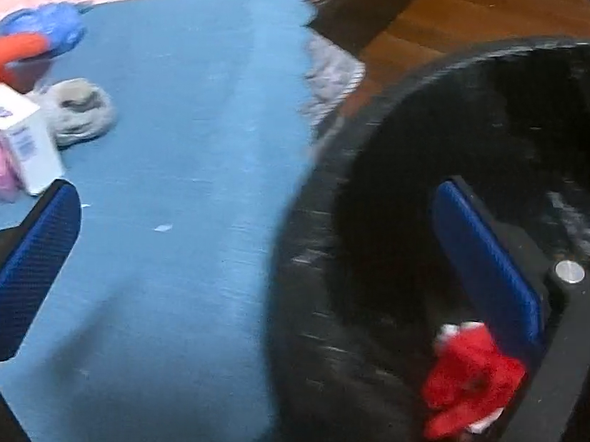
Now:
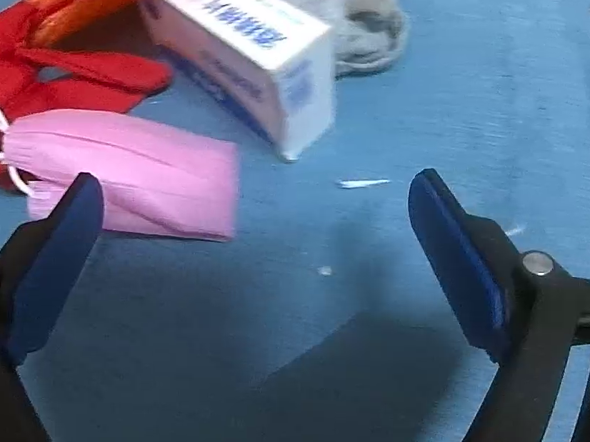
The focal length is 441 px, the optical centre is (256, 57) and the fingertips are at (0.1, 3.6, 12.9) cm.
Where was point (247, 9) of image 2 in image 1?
[1, 102]
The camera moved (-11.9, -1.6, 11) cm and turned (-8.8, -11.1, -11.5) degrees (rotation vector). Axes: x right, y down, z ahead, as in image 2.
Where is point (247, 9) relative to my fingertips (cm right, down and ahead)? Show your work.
Same point in image 1: (1, 102)
Lens distortion: too large to triangulate
Depth by eye ≈ 16.6 cm
Right of the camera = (x − centre x) × depth ÷ focal length = (247 − 256) × 16.6 ÷ 441 = -0.3 cm
Down from the camera = (y − centre y) × depth ÷ focal length = (9 − 57) × 16.6 ÷ 441 = -1.8 cm
From the fingertips = (right, down, depth) − fingertips = (-0.3, -1.8, 16.6) − (0.1, 3.6, 12.9) = (-0.4, -5.4, 3.7) cm
Between the fingers? no
